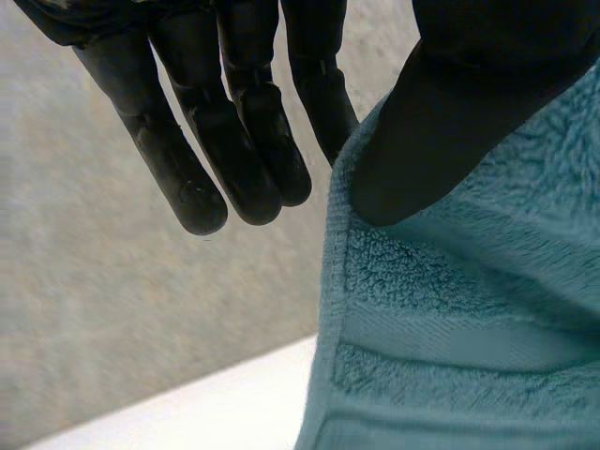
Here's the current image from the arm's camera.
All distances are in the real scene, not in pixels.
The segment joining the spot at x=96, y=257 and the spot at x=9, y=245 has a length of 114mm.
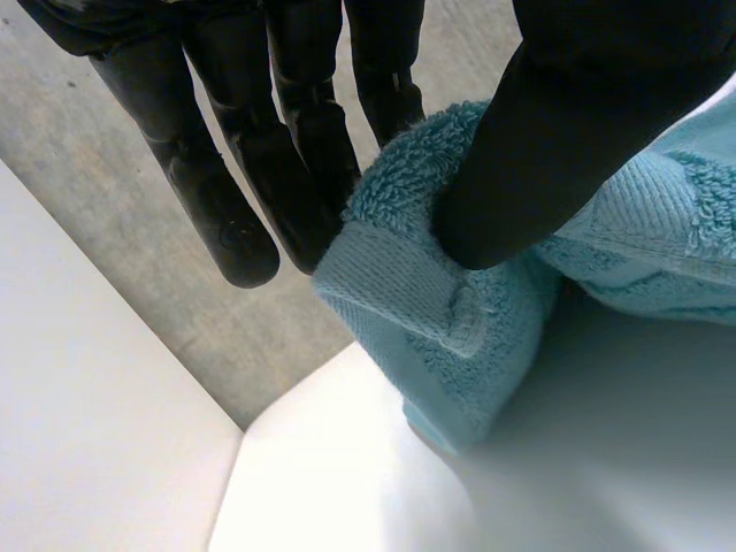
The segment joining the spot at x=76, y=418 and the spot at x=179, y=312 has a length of 236mm.
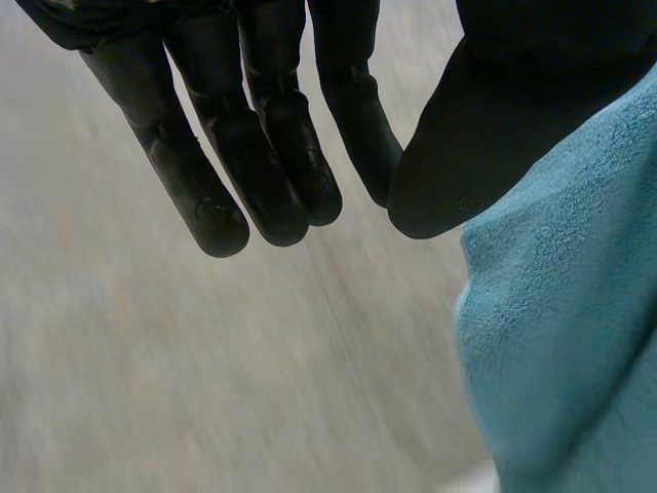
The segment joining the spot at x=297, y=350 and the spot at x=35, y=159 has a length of 492mm.
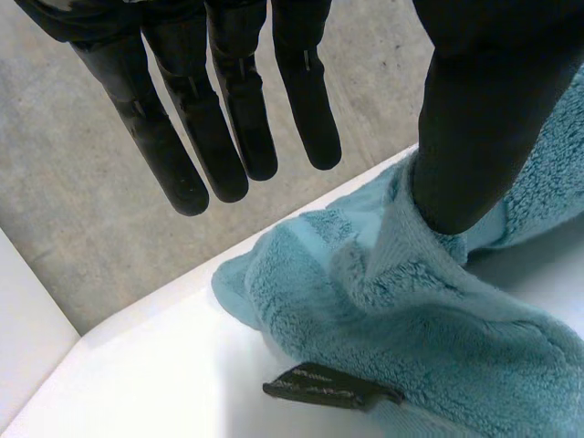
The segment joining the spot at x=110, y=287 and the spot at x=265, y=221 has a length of 272mm.
